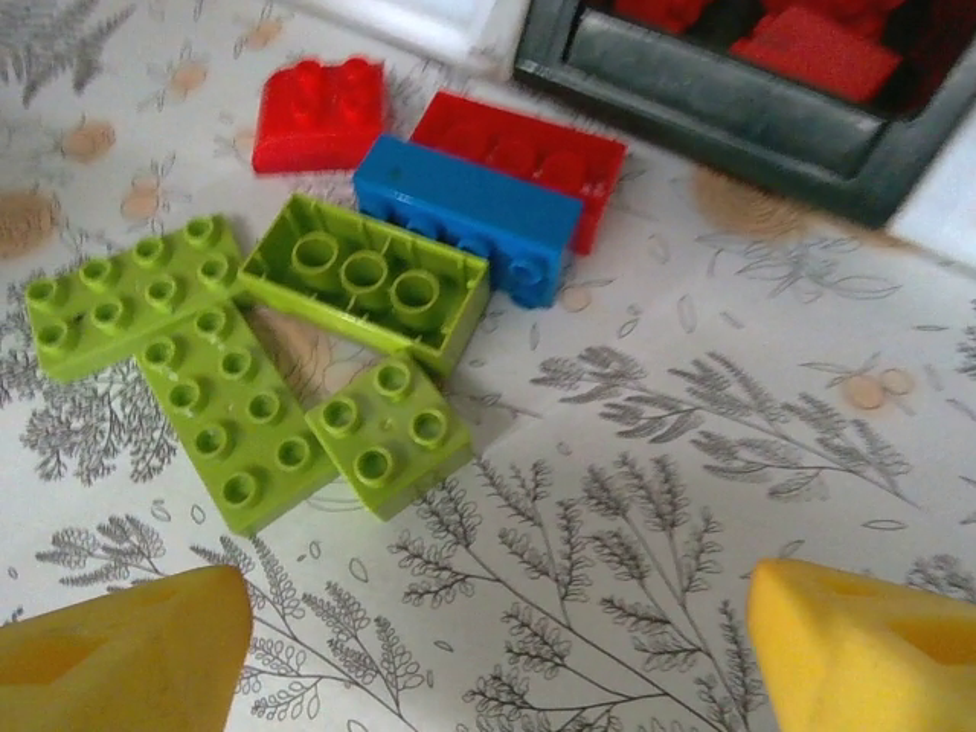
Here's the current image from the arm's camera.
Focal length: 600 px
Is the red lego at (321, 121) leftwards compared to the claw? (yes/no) yes
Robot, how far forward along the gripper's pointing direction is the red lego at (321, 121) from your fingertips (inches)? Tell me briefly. About 5.5 inches, forward only.
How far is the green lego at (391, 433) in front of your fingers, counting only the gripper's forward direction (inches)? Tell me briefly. 2.4 inches ahead.
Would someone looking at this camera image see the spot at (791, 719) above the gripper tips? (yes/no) No.
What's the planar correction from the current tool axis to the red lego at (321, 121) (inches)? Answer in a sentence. You'd move 2.2 inches left and 2.4 inches up.
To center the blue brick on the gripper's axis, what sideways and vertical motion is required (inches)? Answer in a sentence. I'd say 0.3 inches left and 1.7 inches up.
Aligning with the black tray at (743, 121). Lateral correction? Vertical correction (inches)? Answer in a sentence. Slide 2.8 inches right and 2.5 inches up.
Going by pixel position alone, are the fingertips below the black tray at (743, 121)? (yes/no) Yes.
